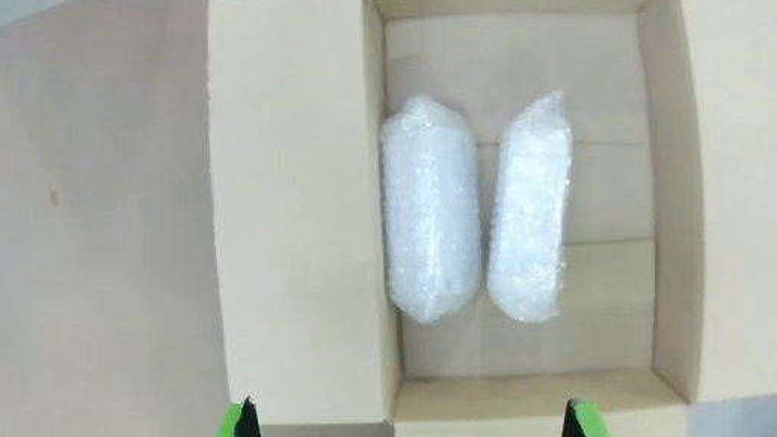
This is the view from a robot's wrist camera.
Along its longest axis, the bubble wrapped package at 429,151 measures 0.175 m.
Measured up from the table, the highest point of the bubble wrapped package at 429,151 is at 0.091 m.
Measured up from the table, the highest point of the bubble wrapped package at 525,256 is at 0.087 m.
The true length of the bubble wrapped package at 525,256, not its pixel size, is 0.171 m.
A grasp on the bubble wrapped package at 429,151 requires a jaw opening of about 0.077 m.
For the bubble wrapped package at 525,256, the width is 0.054 m.
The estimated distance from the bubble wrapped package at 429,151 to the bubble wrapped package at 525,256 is 0.109 m.
